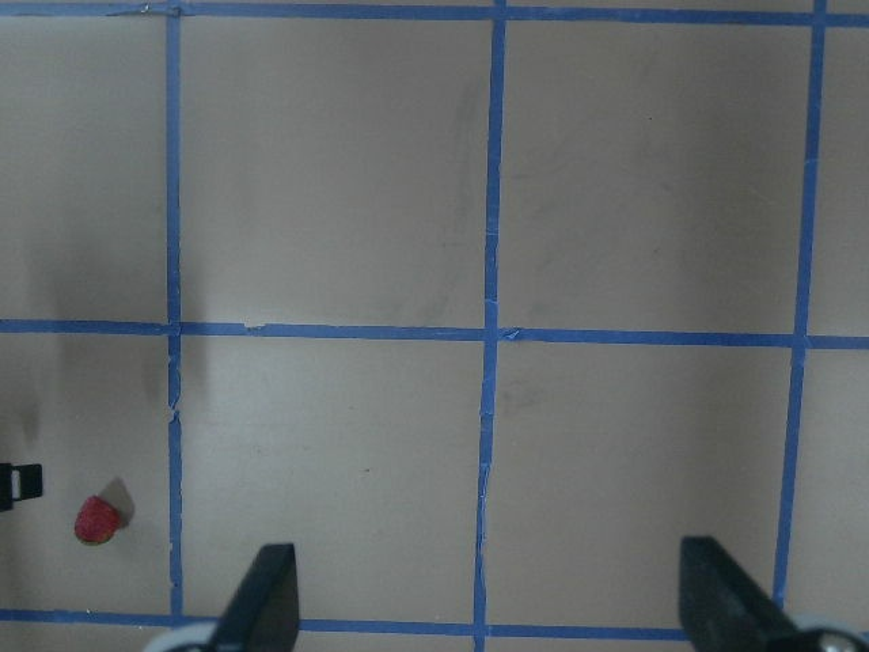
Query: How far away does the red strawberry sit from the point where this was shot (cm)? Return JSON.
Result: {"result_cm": 47.0}
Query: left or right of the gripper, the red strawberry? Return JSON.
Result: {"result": "left"}
